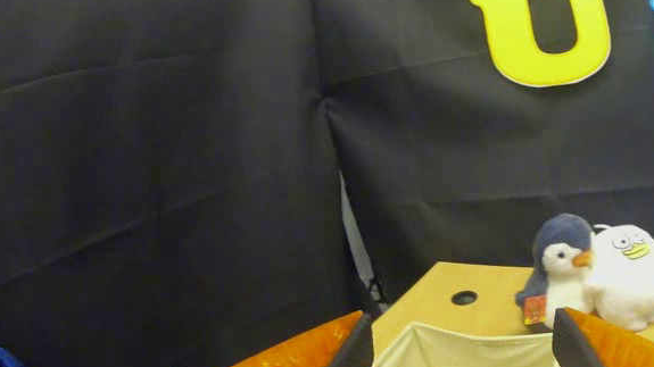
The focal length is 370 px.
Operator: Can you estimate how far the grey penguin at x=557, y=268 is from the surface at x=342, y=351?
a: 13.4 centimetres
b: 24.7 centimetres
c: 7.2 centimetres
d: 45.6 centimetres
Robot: d
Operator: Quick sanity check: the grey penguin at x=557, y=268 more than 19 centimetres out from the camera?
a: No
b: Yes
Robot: b
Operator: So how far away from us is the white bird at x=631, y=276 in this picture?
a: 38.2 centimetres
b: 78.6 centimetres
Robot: a
